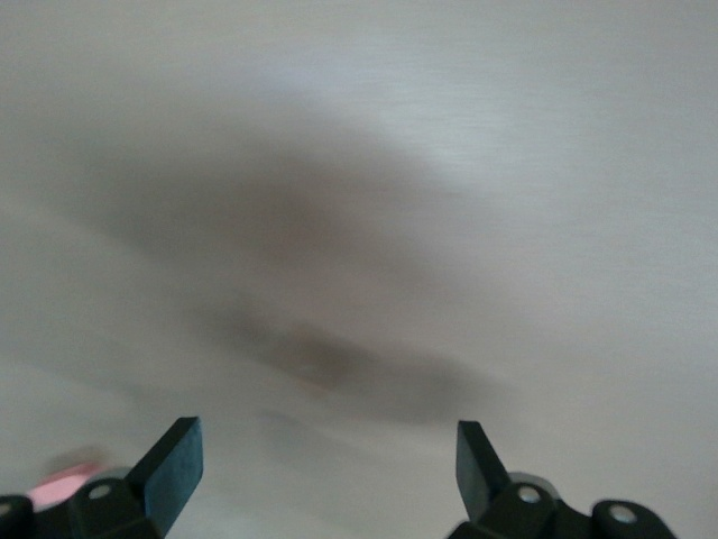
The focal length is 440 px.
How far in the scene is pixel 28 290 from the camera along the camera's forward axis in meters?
0.161

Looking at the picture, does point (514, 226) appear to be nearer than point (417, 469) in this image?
Yes

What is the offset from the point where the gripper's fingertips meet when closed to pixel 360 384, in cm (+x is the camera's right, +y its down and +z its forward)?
(1.0, -1.5, 0.9)

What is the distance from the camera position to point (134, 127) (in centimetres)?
14.7

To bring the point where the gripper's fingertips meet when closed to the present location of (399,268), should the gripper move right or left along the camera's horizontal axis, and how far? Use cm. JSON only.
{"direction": "right", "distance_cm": 2.5}

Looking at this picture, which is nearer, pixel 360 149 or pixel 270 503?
pixel 360 149

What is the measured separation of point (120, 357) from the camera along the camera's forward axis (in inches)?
6.62

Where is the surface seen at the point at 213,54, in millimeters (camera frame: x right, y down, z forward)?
(-49, -71, 141)

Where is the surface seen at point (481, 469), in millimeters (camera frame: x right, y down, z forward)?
(32, 54, 117)

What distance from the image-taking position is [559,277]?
0.163m

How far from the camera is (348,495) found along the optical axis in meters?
0.186

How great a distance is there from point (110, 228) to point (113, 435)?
8.6cm

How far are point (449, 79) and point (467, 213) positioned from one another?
46 mm

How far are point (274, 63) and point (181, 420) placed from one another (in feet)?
0.400

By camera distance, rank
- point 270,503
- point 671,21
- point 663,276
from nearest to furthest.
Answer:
1. point 671,21
2. point 663,276
3. point 270,503

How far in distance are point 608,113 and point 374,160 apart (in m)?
0.082

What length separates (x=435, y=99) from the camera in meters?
0.146

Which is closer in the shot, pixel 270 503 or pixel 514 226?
pixel 514 226

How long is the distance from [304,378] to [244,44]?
0.122 m

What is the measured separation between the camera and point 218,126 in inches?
5.80

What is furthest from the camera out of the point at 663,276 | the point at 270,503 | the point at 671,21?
the point at 270,503

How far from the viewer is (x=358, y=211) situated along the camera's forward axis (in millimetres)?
156

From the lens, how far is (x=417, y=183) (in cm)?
15.3

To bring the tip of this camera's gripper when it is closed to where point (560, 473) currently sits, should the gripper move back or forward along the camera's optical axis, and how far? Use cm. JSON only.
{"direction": "forward", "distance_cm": 2.2}

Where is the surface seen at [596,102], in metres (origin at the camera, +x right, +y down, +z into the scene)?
(0.080, -0.058, 0.147)

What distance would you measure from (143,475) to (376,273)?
95 millimetres

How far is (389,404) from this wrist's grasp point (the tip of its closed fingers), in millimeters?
26
